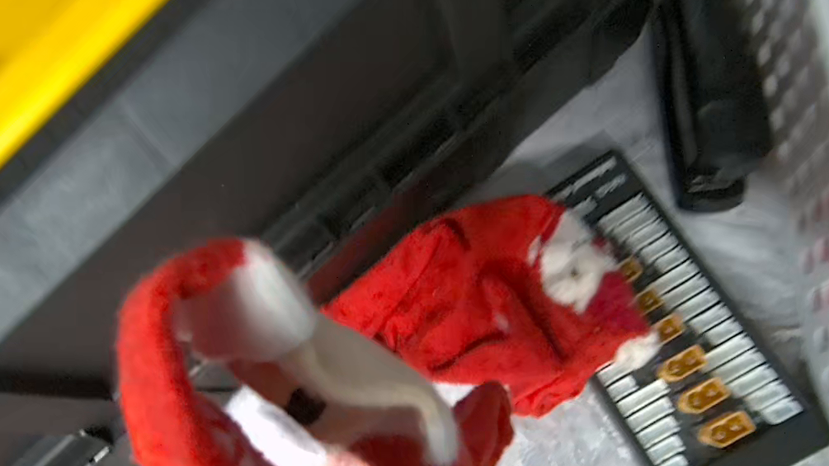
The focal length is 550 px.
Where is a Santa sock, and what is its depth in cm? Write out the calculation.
Location: (474, 304)
Edges: (437, 219), (540, 416)
Size in pixels = sqrt((540 - 437)**2 + (416 - 219)**2) = 222 px
Real size ~ 9.6 cm
Depth = focal length * real size / size in pixels = 550 * 9.6 / 222 = 23.8 cm
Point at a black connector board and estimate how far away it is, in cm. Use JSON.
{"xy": [707, 379], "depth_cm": 23.3}
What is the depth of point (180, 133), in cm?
14.7
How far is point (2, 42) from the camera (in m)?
0.173
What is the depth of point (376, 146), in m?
0.192
